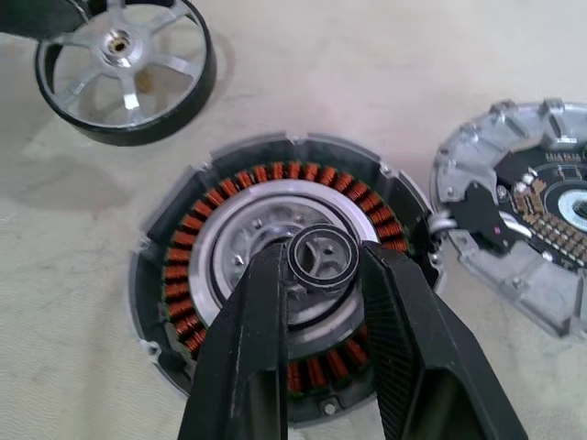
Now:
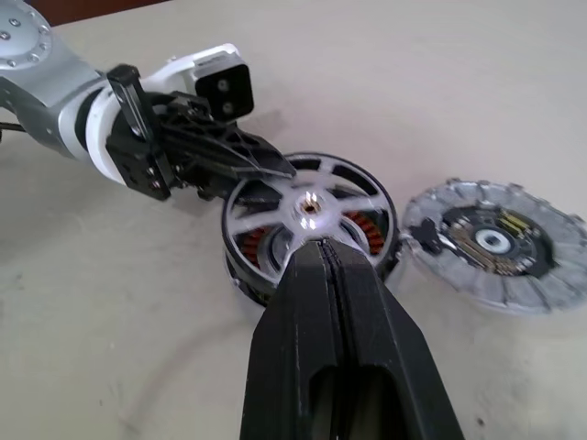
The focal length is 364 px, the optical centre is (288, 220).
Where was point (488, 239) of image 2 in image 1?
[578, 208]
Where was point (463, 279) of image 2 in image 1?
[561, 302]
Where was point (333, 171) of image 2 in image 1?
moved
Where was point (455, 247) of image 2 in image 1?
[530, 235]
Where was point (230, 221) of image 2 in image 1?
moved
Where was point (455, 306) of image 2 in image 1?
[519, 319]
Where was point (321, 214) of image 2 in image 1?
moved
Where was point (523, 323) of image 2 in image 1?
out of view
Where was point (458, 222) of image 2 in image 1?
[522, 180]
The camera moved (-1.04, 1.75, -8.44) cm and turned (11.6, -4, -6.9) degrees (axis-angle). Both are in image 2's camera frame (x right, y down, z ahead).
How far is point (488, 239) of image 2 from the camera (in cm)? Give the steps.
In image 1: (578, 208)
Lens distortion: small
Without the rotation = (578, 208) rotated by (-11.6, 4, 6.9) degrees = (625, 324)
Parallax in x = 625 − 488 = 137 px
Pixels from centre = 625 − 288 = 337 px
Depth = (focal length × move right − pixels from centre × move ahead) ÷ parallax = (364 × (-1.04) − 337 × (-8.44)) ÷ 137 = (-378.56 − (-2844.28)) ÷ 137 = 2465.72 ÷ 137 = 18.0 cm
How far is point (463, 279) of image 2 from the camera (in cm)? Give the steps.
In image 1: (561, 302)
Lens distortion: small
Without the rotation = (561, 302) rotated by (-11.6, 4, 6.9) degrees = (610, 432)
Parallax in y = 432 − 279 = 153 px
Pixels from centre = 432 − 220 = 212 px
Depth = (focal length × move down − pixels from centre × move ahead) ÷ parallax = (364 × 1.75 − 212 × (-8.44)) ÷ 153 = (637 − (-1789.28)) ÷ 153 = 2426.28 ÷ 153 = 15.9 cm
